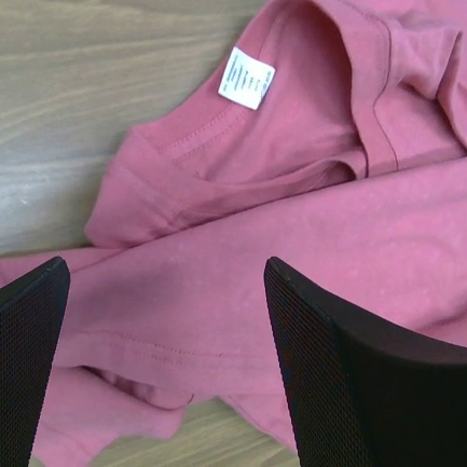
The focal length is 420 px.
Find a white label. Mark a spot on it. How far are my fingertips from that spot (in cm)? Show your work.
Where the fingertips would meet: at (163, 266), depth ≈ 14.9 cm
White label: at (247, 78), depth ≈ 23.1 cm
Ahead = object depth − fingertip depth = 23.1 − 14.9 = 8.2 cm
Right of the fingertips ≈ 4.2 cm
Down from the fingertips ≈ -9.3 cm
Distance = √(ahead² + right² + down²) = √(8.2² + 4.2² + (-9.3)²) = 13.1 cm
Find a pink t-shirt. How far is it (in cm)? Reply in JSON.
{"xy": [365, 175], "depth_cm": 24.4}
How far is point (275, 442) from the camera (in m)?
0.25
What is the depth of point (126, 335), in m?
0.20
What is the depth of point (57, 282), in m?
0.14
